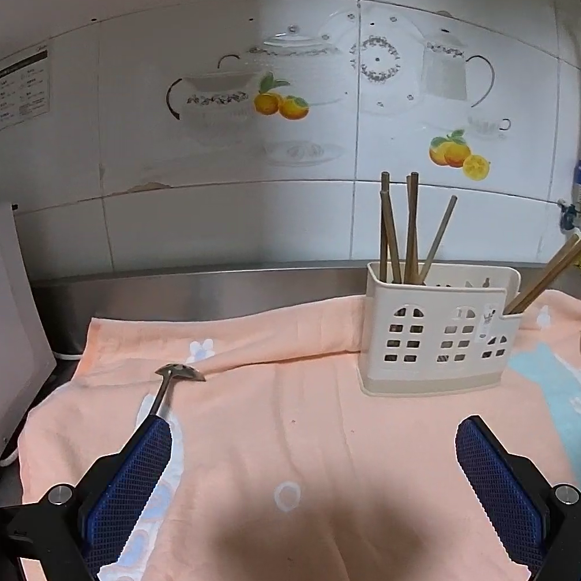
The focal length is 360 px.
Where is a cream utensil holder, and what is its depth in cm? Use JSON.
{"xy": [439, 337], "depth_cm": 37.0}
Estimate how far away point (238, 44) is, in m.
0.32
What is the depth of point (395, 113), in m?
0.39
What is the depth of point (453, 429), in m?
0.36
